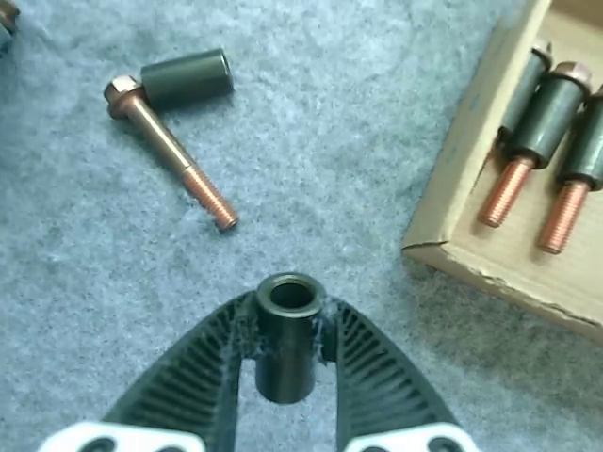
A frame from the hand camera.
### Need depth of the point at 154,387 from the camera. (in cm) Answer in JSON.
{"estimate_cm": 8.6}

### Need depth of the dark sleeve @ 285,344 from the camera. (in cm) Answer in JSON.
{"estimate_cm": 11.4}

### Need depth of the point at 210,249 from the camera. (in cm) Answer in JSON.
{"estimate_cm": 17.9}

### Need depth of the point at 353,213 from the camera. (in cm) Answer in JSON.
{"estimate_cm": 18.3}

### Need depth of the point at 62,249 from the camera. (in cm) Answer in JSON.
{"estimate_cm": 17.7}

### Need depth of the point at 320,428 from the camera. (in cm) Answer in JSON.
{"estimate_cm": 17.2}

